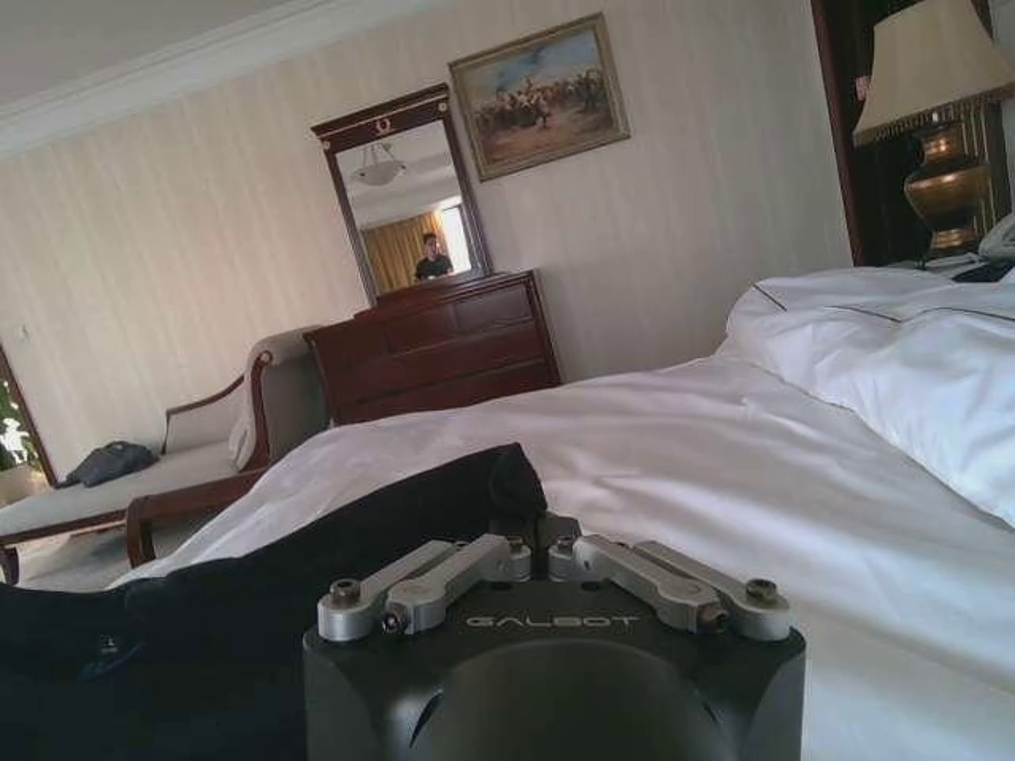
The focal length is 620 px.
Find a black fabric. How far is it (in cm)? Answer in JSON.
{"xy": [121, 458], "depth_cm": 330.5}
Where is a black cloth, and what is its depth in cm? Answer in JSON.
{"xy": [428, 268], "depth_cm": 334.6}
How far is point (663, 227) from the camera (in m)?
3.205
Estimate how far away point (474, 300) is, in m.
2.911
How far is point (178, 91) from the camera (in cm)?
328.8
